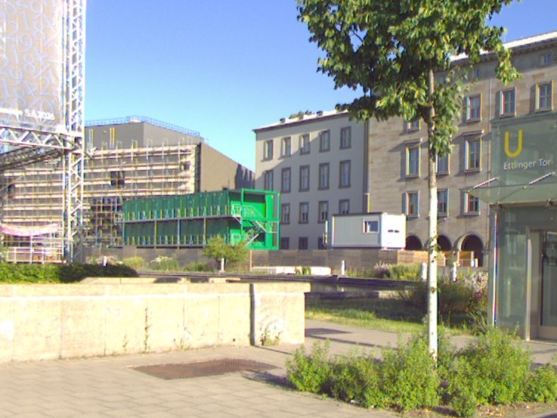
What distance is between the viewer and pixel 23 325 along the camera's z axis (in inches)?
359

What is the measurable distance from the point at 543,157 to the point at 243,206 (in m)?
61.2

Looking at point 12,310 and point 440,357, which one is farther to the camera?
point 12,310

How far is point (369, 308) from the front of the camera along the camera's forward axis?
60.4 ft

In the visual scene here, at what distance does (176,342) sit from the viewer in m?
10.5

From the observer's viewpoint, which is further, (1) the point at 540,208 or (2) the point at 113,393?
(1) the point at 540,208

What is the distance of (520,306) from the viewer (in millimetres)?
14618

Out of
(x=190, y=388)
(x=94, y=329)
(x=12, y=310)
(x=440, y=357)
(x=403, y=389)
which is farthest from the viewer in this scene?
(x=94, y=329)

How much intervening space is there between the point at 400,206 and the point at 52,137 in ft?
199

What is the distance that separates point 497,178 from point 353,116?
7.37m

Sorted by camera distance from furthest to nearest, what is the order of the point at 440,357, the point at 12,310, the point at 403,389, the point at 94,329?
the point at 94,329, the point at 12,310, the point at 440,357, the point at 403,389

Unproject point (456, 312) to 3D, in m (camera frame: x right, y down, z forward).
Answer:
(4.53, 2.54, 18.81)

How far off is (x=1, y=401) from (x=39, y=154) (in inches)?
474

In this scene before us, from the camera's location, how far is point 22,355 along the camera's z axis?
9082 mm

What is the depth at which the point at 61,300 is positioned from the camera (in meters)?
9.46

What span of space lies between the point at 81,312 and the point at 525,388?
5495 millimetres

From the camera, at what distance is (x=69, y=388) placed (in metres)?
7.49

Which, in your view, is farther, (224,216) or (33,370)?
(224,216)

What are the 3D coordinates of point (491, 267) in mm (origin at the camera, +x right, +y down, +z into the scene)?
(4313, 1152, 15011)

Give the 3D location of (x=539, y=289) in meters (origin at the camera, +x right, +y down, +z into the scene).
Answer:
(5.18, 1.55, 14.66)

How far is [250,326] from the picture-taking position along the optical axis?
37.4 ft

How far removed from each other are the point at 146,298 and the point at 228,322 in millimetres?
1438

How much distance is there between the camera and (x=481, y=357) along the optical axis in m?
7.67
